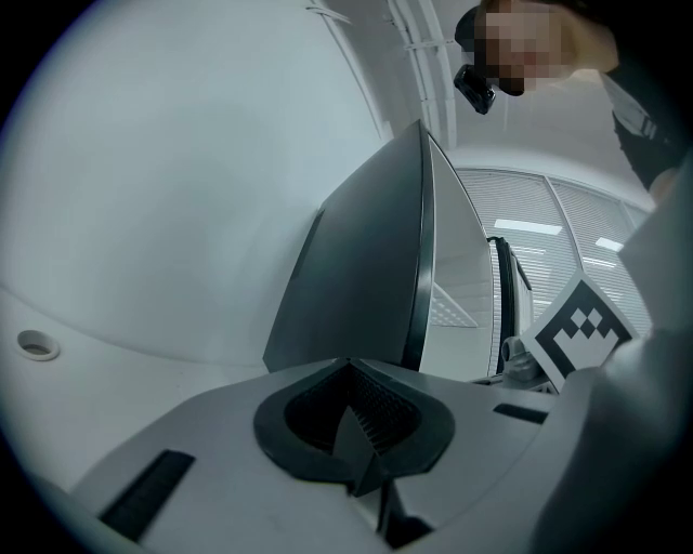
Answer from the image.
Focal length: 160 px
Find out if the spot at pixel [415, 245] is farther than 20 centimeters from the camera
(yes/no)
no

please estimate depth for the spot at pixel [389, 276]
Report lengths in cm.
13.6 centimeters

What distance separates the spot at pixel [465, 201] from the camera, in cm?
29.8 centimeters

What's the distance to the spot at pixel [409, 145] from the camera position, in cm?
18.9 centimeters

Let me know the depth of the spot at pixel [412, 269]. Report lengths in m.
0.113 meters

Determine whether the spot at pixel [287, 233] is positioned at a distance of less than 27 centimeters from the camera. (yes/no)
no

